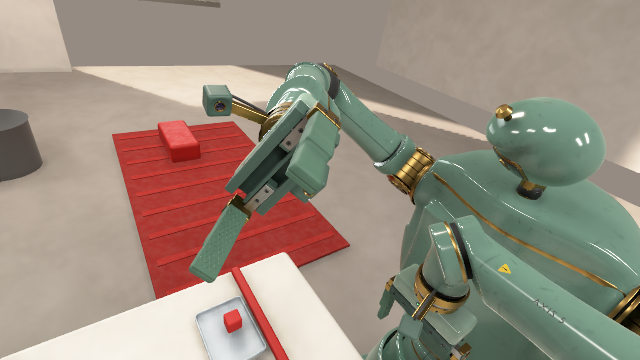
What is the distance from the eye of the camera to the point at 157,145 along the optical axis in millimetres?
2857

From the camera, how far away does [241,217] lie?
28.3cm

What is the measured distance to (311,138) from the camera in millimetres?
189

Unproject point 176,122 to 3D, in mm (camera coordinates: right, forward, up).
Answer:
(-1390, 2970, 557)

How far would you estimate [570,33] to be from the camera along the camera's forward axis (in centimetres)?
435.8

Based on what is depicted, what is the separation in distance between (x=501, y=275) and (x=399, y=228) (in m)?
2.14

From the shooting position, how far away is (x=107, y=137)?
114.24 inches

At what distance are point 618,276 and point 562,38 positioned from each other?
549.9 cm

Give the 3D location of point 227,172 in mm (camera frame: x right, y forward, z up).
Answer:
(-803, 2662, 65)

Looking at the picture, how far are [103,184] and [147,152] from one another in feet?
1.68

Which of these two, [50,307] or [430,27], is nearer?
[50,307]

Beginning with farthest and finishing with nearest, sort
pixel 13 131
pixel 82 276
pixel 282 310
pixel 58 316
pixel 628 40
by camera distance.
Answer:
pixel 628 40 → pixel 13 131 → pixel 82 276 → pixel 58 316 → pixel 282 310

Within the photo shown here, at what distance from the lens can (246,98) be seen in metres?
4.30

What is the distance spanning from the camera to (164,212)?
2.14 m

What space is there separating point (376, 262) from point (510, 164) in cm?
168.7

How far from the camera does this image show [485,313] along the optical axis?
1.965ft

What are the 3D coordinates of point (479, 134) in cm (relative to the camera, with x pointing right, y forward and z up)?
(231.0, 444.1, 65.9)

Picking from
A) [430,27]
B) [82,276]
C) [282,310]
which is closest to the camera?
[282,310]

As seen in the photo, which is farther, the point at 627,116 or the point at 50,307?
the point at 627,116

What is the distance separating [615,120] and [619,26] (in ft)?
3.93

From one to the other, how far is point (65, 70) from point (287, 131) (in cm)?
539.0

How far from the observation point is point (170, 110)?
3.61 m
